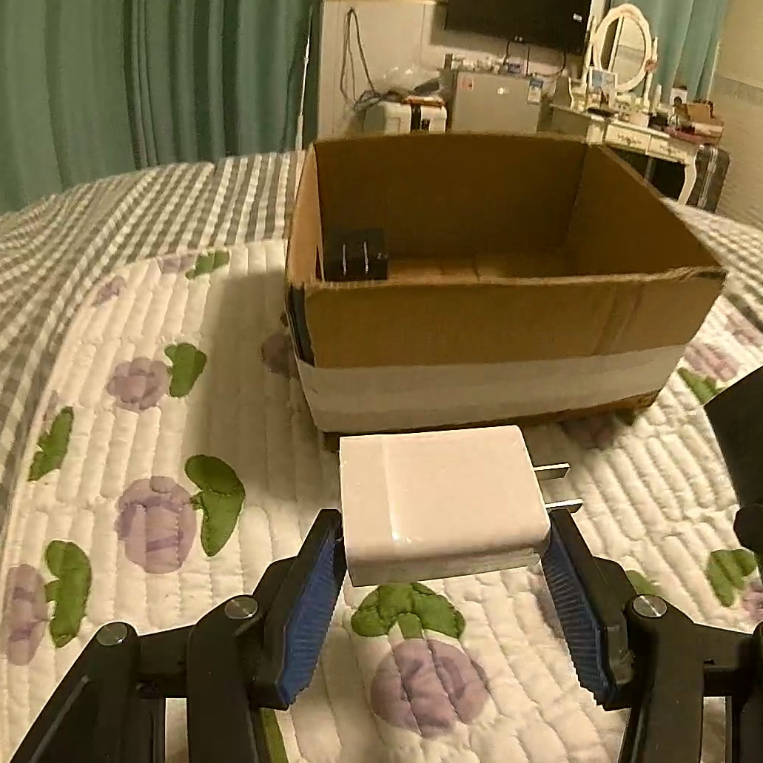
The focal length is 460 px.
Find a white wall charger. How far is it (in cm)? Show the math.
Pixel: (442, 502)
Opposite edges: (342, 513), (541, 493)
Apparent size = √((541 − 342)² + (513 − 493)²) = 200 px
Physical size ≈ 5.1 cm
Depth = focal length × physical size ÷ apparent size = 460 × 5.1 ÷ 200 = 11.7 cm
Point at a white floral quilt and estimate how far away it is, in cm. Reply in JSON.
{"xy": [165, 491], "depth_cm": 18.3}
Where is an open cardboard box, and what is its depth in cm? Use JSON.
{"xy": [498, 335], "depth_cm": 19.2}
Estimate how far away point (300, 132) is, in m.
1.780
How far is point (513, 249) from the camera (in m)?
0.372
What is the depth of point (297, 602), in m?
0.079
